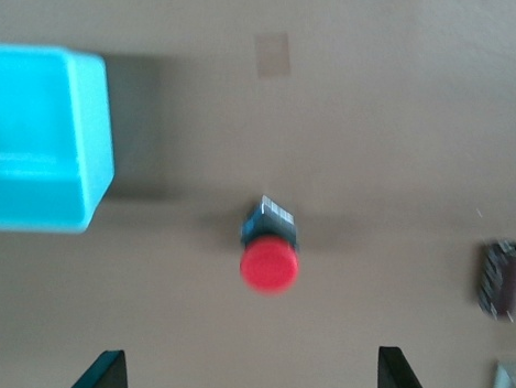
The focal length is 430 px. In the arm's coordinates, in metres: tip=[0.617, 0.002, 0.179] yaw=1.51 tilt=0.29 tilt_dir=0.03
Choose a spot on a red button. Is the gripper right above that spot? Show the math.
Red button: at (270, 259)
Spot straight below the gripper: (261, 190)
Offset right in the image ~ 0.006 m
Offset up in the image ~ -0.020 m
Image right, in the arm's axes = (cos(yaw), sin(yaw)) = (cos(1.51), sin(1.51)) = (0.061, 0.998)
Image up, in the arm's axes = (-sin(yaw), cos(yaw)) = (-0.998, 0.061)
Move = offset right * image right + offset up * image up = 0.006 * (0.061, 0.998) + (-0.020) * (-0.998, 0.061) = (0.020, 0.005) m
Target = tip + move = (0.617, 0.002) + (0.020, 0.005) = (0.637, 0.007) m
Distance to move = sqrt(0.020**2 + 0.005**2) = 0.021 m
Lined up (within 0.02 m)? 0.021 >= 0.02, so no
